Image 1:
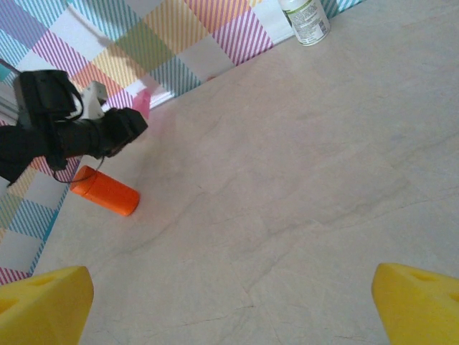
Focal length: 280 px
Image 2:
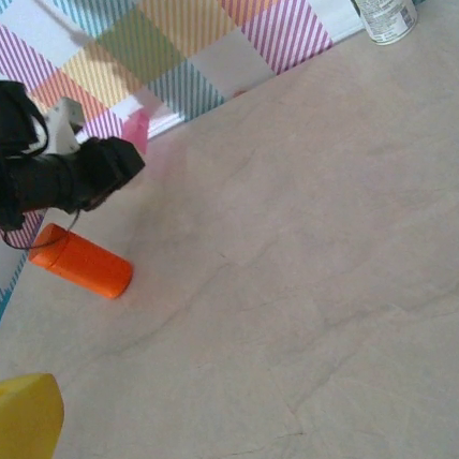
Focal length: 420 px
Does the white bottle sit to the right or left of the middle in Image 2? right
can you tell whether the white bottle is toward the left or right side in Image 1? right
